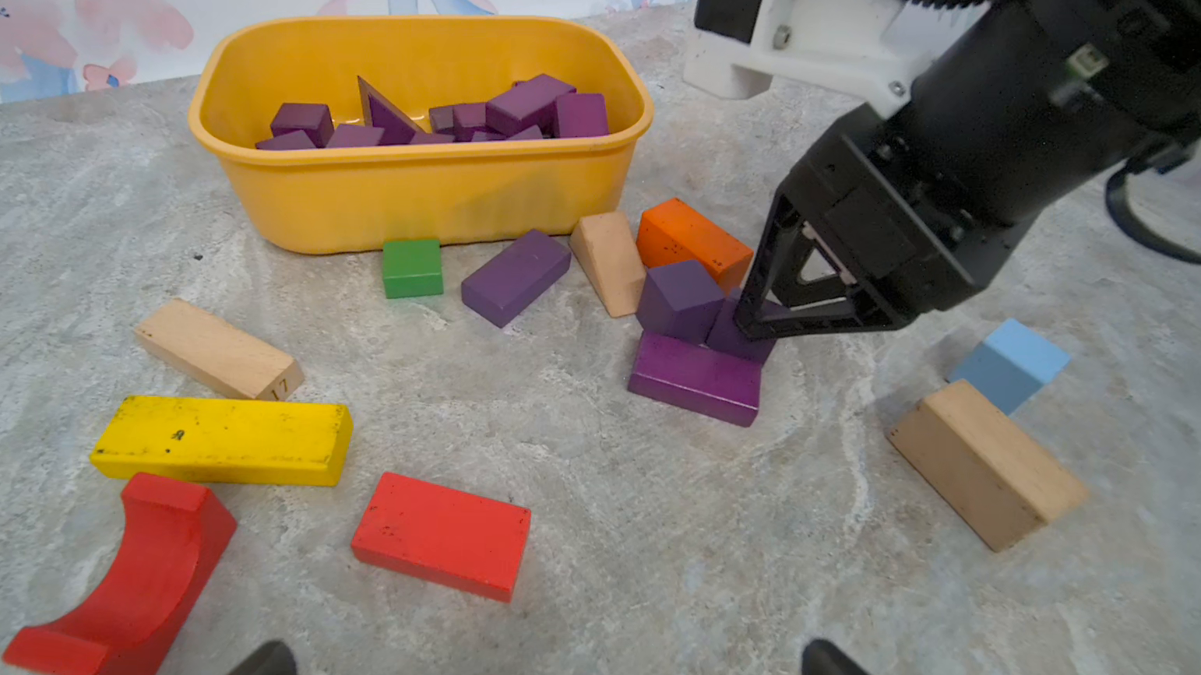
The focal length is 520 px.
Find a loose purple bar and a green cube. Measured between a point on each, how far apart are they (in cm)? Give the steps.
Loose purple bar: pixel (515, 278), depth ≈ 28.9 cm
Green cube: pixel (412, 268), depth ≈ 28.9 cm
Difference across the image ≈ 5.7 cm
Depth difference = 28.9 − 28.9 = 0.0 cm
Total distance = √(difference across the image² + depth difference²) = √(5.7² + 0.0²) = 5.7 cm
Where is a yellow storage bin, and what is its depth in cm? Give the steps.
Pixel: (420, 195)
Edges: (197, 140), (651, 126)
Size in the image = √((651 − 197)² + (140 − 126)²) = 454 px
Physical size ≈ 23.1 cm
Distance from the camera = focal length × physical size ÷ size in the image = 520 × 23.1 ÷ 454 = 26.5 cm
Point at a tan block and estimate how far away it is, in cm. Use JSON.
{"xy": [986, 466], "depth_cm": 22.0}
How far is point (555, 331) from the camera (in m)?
0.289
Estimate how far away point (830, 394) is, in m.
0.277
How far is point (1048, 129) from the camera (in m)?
0.134
